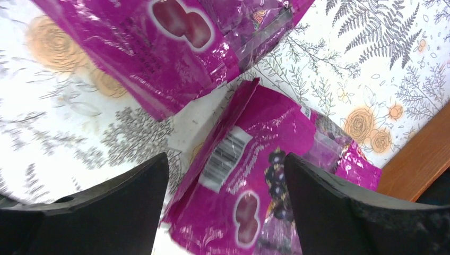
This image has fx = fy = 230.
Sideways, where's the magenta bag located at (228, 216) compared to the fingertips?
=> 0.2 centimeters right
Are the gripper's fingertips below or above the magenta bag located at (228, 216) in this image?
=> above
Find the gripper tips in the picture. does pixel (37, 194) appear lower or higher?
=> lower
